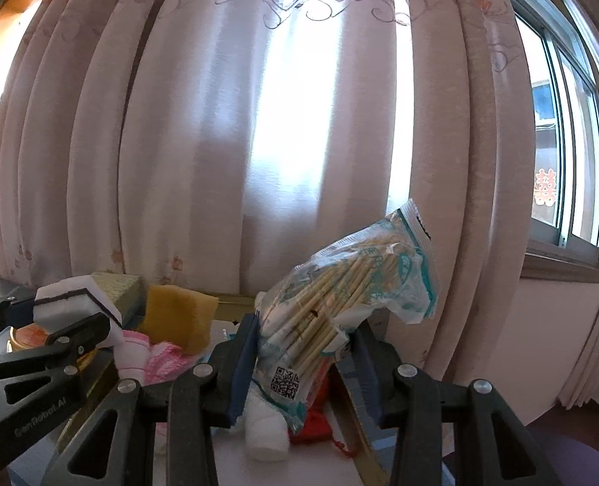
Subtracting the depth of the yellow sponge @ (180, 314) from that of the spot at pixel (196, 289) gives 12.2 centimetres.
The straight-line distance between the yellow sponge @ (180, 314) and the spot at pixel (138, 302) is 18.1 centimetres.
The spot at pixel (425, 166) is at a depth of 23.9 centimetres.
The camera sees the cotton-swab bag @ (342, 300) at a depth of 10.3 centimetres.
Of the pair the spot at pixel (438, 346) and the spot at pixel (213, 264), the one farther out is the spot at pixel (213, 264).
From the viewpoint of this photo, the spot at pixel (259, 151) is 31.6 centimetres away.
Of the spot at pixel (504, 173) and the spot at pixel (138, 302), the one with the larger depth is the spot at pixel (138, 302).
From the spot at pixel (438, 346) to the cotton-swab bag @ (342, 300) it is 21.7 centimetres.
